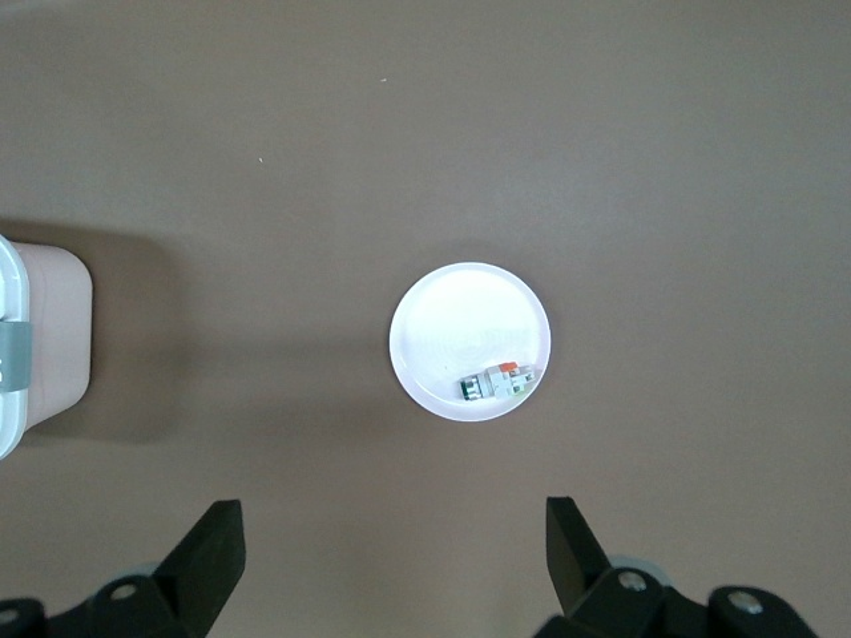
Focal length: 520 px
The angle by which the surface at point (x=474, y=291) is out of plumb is 88 degrees.
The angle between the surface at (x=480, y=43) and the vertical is 90 degrees.
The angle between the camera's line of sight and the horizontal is 84 degrees.
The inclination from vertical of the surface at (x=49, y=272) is 12 degrees.
